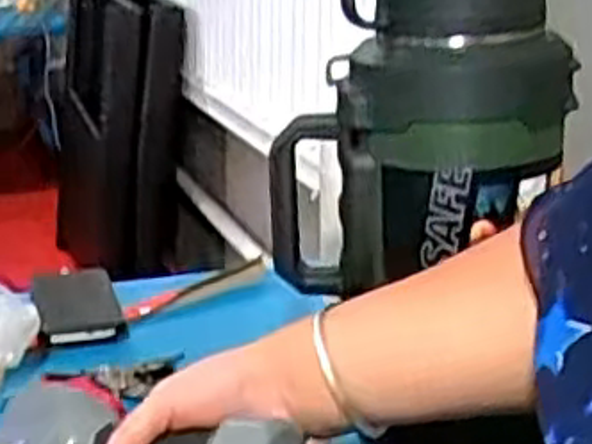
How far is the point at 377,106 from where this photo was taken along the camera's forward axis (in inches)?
27.58

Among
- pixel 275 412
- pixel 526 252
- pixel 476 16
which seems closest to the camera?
pixel 526 252

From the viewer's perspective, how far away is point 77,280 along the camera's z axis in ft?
3.46

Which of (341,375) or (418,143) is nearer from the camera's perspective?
(341,375)

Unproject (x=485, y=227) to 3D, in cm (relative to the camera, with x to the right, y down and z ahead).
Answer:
(11.9, 0.4, 69.2)

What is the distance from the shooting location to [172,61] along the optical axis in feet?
7.34

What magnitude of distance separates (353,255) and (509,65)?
167mm

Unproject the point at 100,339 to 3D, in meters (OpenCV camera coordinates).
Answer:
(-0.175, 0.106, 0.940)

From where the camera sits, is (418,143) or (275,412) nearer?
(275,412)

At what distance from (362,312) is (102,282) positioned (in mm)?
561

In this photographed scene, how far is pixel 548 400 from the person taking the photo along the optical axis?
423 millimetres

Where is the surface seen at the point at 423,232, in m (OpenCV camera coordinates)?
(0.082, 0.007, 0.707)

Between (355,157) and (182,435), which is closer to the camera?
(182,435)

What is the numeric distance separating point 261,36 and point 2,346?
3.843 feet

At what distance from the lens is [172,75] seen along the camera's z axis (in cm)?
224.9

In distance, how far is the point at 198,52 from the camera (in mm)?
2157

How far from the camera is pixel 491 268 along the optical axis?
1.769 ft

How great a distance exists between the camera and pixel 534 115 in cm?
68.7

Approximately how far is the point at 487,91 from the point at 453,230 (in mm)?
89

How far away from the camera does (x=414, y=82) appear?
69.0 centimetres

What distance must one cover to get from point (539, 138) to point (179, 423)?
29.4 centimetres

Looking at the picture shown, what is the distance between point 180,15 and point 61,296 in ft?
4.09

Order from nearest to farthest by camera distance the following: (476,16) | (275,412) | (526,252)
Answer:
(526,252) < (275,412) < (476,16)
